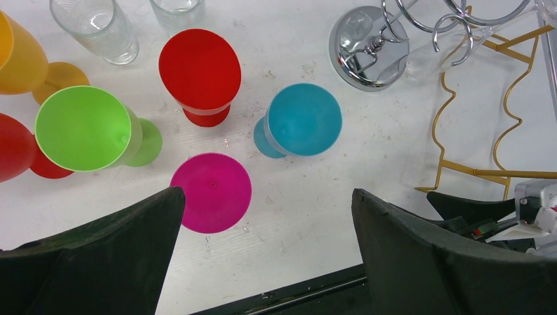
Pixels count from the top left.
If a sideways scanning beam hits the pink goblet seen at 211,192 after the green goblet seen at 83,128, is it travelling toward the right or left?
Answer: Right
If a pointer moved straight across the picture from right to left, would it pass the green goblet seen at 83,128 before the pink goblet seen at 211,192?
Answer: No
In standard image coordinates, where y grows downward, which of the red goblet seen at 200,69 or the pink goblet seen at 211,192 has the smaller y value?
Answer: The red goblet
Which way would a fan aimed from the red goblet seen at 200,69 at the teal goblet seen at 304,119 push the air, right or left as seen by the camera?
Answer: Right
